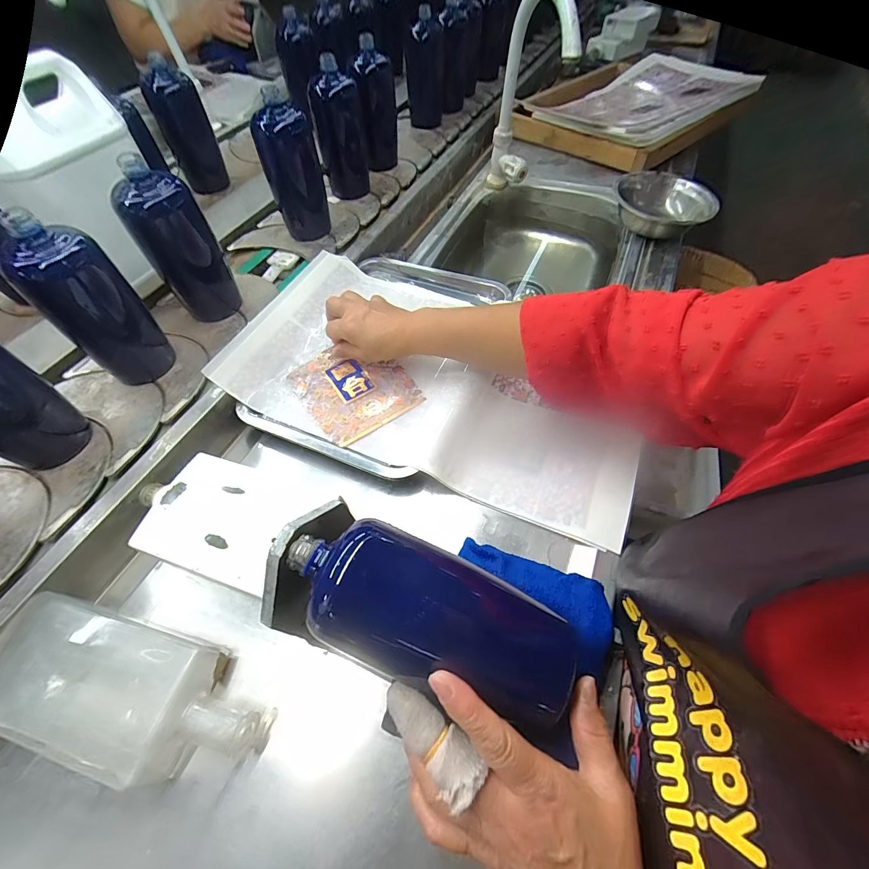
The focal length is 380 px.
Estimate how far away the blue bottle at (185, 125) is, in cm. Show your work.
Edges: (151, 56), (220, 193)
Physical span ≈ 28.2 cm
Apparent span = √((220 − 151)² + (193 − 56)²) = 153 px
Distance = focal length × physical span ÷ apparent span = 380 × 28.2 ÷ 153 = 70.0 cm
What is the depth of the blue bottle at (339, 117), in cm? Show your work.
Edges: (326, 52), (349, 200)
Physical span ≈ 27.0 cm
Apparent span = √((349 − 326)² + (200 − 52)²) = 150 px
Distance = focal length × physical span ÷ apparent span = 380 × 27.0 ÷ 150 = 68.4 cm
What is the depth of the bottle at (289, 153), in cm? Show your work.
Edges: (266, 84), (317, 241)
Physical span ≈ 26.0 cm
Apparent span = √((317 − 266)² + (241 − 84)²) = 165 px
Distance = focal length × physical span ÷ apparent span = 380 × 26.0 ÷ 165 = 59.9 cm
